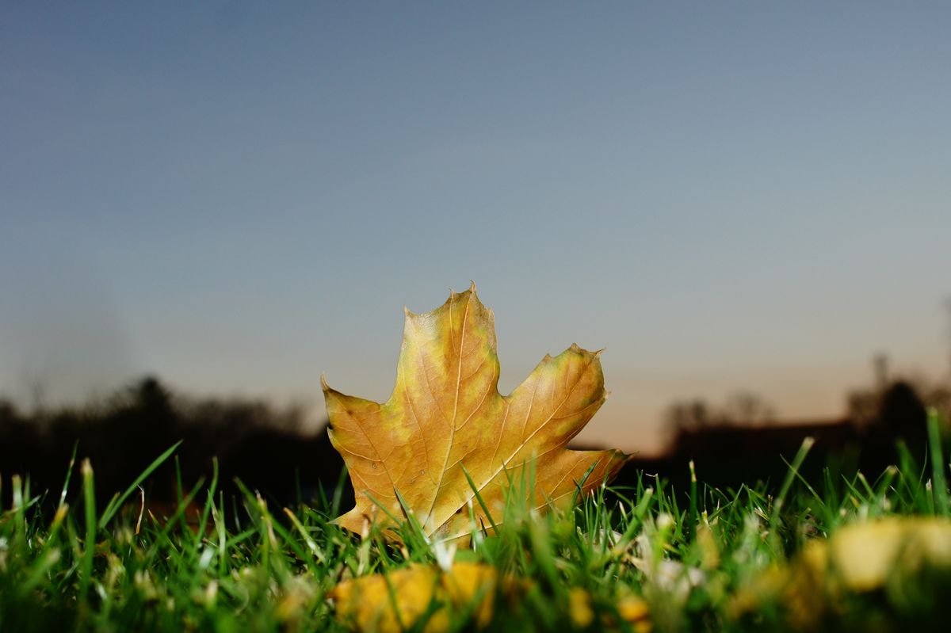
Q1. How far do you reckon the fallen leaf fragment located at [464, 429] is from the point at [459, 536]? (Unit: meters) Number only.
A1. 0.044

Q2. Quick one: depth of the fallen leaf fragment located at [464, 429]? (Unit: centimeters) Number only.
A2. 49.0

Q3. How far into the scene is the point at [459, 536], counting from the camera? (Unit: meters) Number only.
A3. 0.497

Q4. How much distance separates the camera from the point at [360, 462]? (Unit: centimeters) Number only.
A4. 48.6

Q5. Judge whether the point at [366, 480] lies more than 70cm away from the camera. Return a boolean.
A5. False

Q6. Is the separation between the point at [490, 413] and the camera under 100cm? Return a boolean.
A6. True

